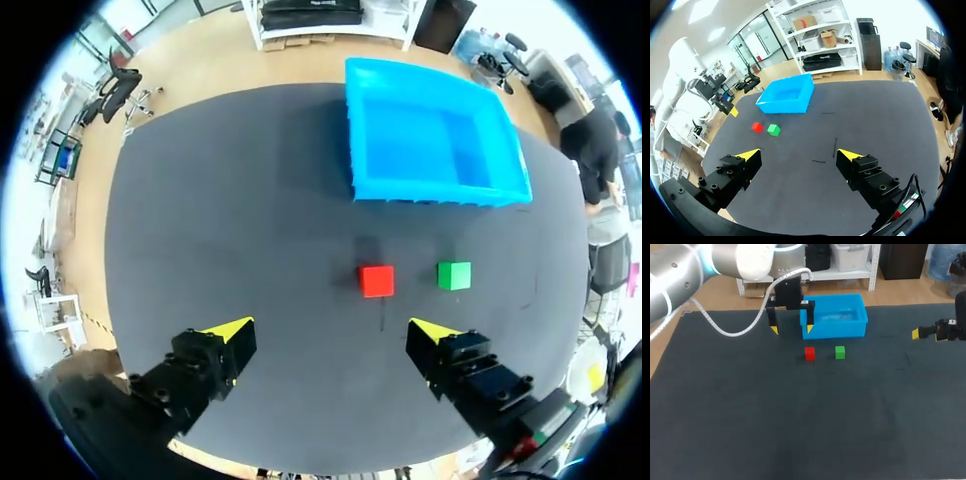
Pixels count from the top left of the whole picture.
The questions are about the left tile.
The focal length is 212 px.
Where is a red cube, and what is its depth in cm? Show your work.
Pixel: (377, 281)
Edges: (377, 265), (377, 297)
Size in the image = 297 - 265 = 32 px
Real size ≈ 3.2 cm
Depth = focal length * real size / size in the image = 212 * 3.2 / 32 = 21.2 cm
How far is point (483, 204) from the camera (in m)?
0.224
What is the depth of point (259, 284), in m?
0.223
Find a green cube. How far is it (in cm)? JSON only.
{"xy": [454, 275], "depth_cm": 19.9}
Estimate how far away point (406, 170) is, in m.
0.230
